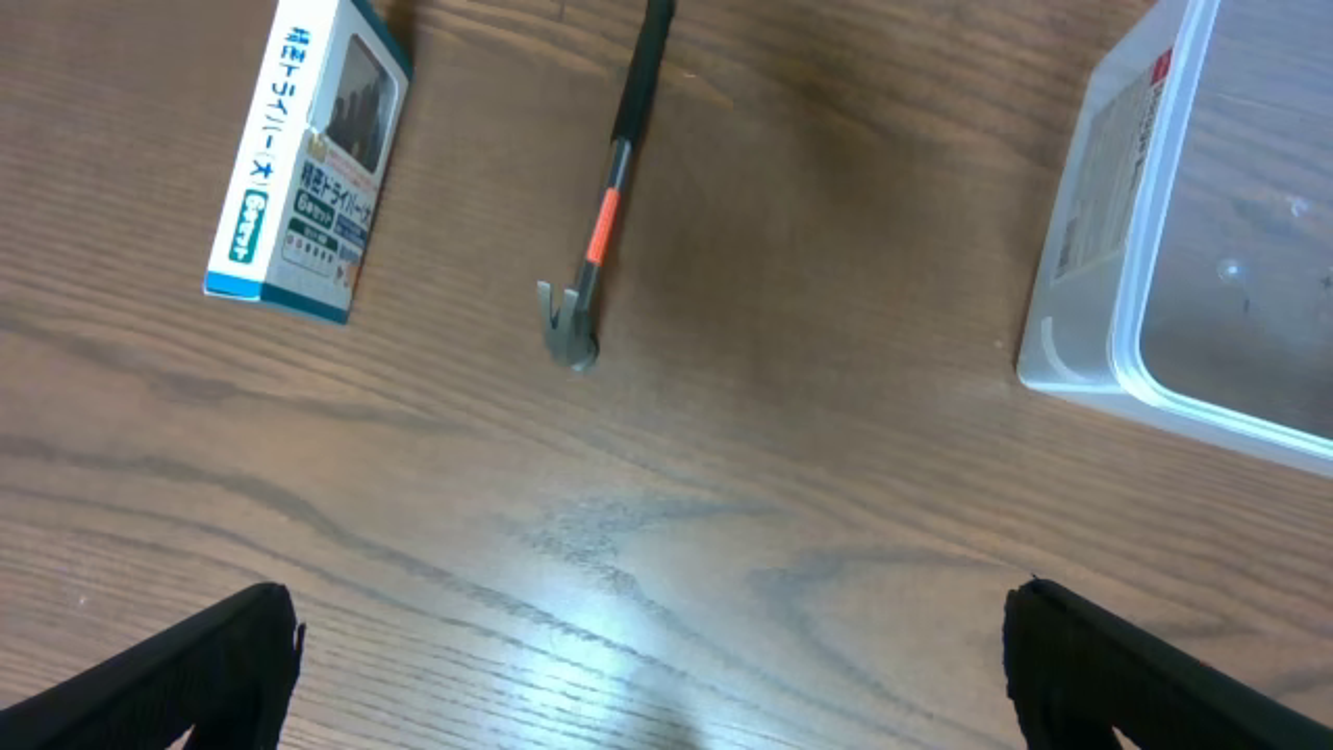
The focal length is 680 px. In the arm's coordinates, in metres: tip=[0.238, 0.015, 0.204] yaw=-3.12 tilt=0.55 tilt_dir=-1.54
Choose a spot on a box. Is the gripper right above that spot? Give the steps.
Box: pixel (336, 73)
Going straight down, the gripper lands at: (670, 496)
Offset right in the picture ≈ -0.132 m
Offset up in the picture ≈ 0.167 m
Picture right, in the arm's axes = (cos(yaw), sin(yaw)) = (cos(-3.12), sin(-3.12)) = (-1.000, -0.022)
Picture up, in the arm's axes = (-sin(yaw), cos(yaw)) = (0.022, -1.000)
Move = offset right * picture right + offset up * picture up = -0.132 * (-1.000, -0.022) + 0.167 * (0.022, -1.000) = (0.136, -0.164) m
Goal = tip + move = (0.238, 0.015) + (0.136, -0.164) = (0.374, -0.149) m
Length of the move = sqrt(0.136^2 + (-0.164)^2) = 0.213 m
Lined up (within 0.02 m)? 0.213 >= 0.02, so no
